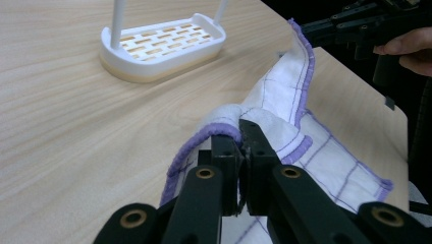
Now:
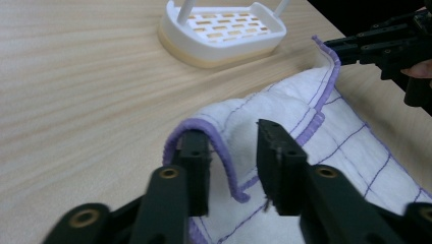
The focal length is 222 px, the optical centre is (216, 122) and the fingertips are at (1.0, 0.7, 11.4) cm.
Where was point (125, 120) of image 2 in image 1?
[68, 140]
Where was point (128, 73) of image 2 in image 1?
[70, 98]
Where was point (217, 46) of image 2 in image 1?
[153, 62]
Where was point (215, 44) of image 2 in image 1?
[153, 60]
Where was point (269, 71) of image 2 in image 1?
[211, 76]
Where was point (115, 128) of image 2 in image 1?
[58, 148]
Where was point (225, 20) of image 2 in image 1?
[166, 35]
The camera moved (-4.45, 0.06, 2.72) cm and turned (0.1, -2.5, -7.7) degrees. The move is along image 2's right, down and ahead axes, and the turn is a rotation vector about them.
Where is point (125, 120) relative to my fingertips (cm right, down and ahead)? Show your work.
In image 1: (68, 140)
Lens distortion: small
With the camera's turn undone = (68, 140) rotated by (-0.1, 2.5, 7.7) degrees = (81, 121)
Parallax in x = 81 - 125 = -44 px
Pixels from centre = 81 - 216 = -135 px
Depth = (focal length * move right - pixels from centre * move ahead) / parallax = (222 * (-4.45) - (-135) * 2.72) / (-44) = (-987.9 - (-367.2)) / (-44) = -620.7 / (-44) = 14.1 cm
Right of the camera = (x - centre x) * depth / focal length = (125 - 216) * 14.1 / 222 = -5.8 cm
Down from the camera = (y - centre y) * depth / focal length = (120 - 122) * 14.1 / 222 = -0.1 cm
From the fingertips = (right, down, depth) - fingertips = (-5.8, -0.1, 14.1) - (1.0, 0.7, 11.4) = (-6.8, -0.8, 2.7) cm
Between the fingers? no
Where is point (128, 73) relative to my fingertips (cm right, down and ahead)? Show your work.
In image 1: (70, 98)
Lens distortion: small
With the camera's turn undone = (70, 98) rotated by (-0.1, 2.5, 7.7) degrees = (88, 81)
Parallax in x = 88 - 128 = -40 px
Pixels from centre = 88 - 216 = -128 px
Depth = (focal length * move right - pixels from centre * move ahead) / parallax = (222 * (-4.45) - (-128) * 2.72) / (-40) = (-987.9 - (-348.16)) / (-40) = -639.74 / (-40) = 16.0 cm
Right of the camera = (x - centre x) * depth / focal length = (128 - 216) * 16.0 / 222 = -6.3 cm
Down from the camera = (y - centre y) * depth / focal length = (73 - 122) * 16.0 / 222 = -3.5 cm
From the fingertips = (right, down, depth) - fingertips = (-6.3, -3.5, 16.0) - (1.0, 0.7, 11.4) = (-7.3, -4.2, 4.6) cm
Between the fingers? no
